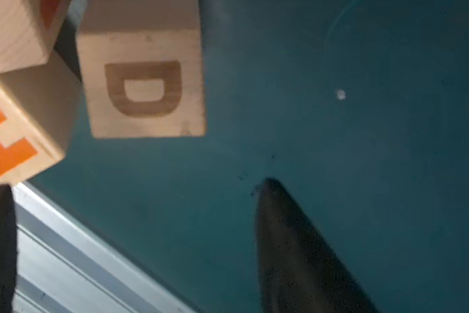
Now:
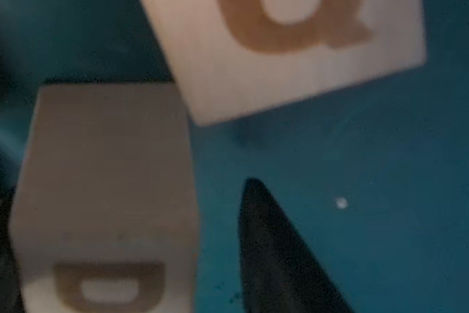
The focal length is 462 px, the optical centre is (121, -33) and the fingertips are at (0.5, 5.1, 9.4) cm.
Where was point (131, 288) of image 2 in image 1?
[159, 89]
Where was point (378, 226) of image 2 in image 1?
[371, 115]
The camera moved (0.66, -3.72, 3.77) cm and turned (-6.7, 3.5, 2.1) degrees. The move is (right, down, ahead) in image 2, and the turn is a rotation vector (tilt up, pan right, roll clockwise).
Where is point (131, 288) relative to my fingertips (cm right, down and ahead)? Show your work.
In image 1: (159, 89)
Lens distortion: small
With the camera's turn undone = (159, 89) rotated by (6.7, -3.5, -2.1) degrees = (133, 31)
Shift in y = 31 - 288 = -257 px
Pixels from centre = 31 - (-33) = 64 px
Depth = (focal length · move down - pixels from centre · move ahead) / shift = (462 · (-3.72) - 64 · 3.77) / (-257) = (-1718.64 - 241.28) / (-257) = -1959.92 / (-257) = 7.6 cm
Right of the camera ≈ 0.2 cm
Down from the camera ≈ 5.0 cm
Offset = (right, down, depth) - fingertips = (0.2, 5.0, 7.6) - (0.5, 5.1, 9.4) = (-0.3, -0.1, -1.8) cm
Between the fingers? yes
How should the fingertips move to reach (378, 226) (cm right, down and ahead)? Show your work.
In image 1: (371, 115)
Lens distortion: small
With the camera's turn undone = (371, 115) rotated by (6.7, -3.5, -2.1) degrees = (333, 46)
Shift in y = 46 - 226 = -180 px
Pixels from centre = 46 - (-33) = 79 px
Depth = (focal length · move down - pixels from centre · move ahead) / shift = (462 · (-3.72) - 79 · 3.77) / (-180) = (-1718.64 - 297.83) / (-180) = -2016.47 / (-180) = 11.2 cm
Right of the camera ≈ 6.3 cm
Down from the camera ≈ 5.9 cm
Offset = (right, down, depth) - fingertips = (6.3, 5.9, 11.2) - (0.5, 5.1, 9.4) = (5.8, 0.8, 1.8) cm
Between the fingers? no
